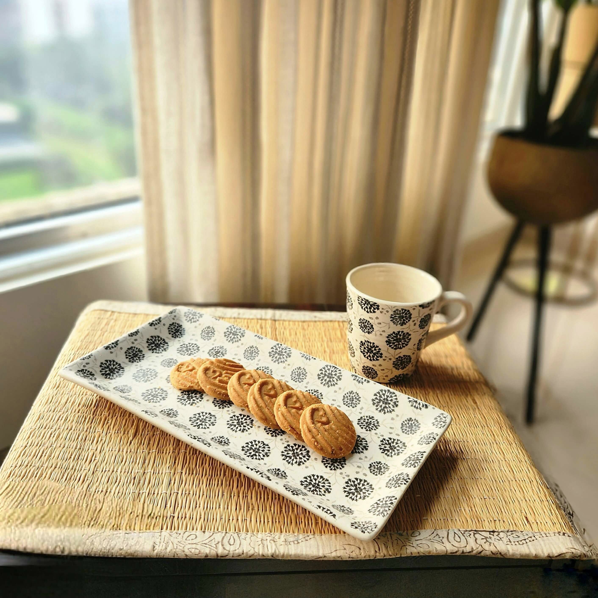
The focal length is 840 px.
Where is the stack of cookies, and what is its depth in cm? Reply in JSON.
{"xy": [271, 403], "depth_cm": 70.3}
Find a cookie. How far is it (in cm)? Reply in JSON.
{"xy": [327, 430], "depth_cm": 67.5}
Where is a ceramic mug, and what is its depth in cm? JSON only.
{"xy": [395, 318], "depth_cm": 74.3}
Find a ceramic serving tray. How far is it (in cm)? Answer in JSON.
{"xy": [254, 442], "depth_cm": 68.6}
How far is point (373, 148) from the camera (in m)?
1.038
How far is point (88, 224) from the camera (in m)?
1.059
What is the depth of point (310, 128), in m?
0.970
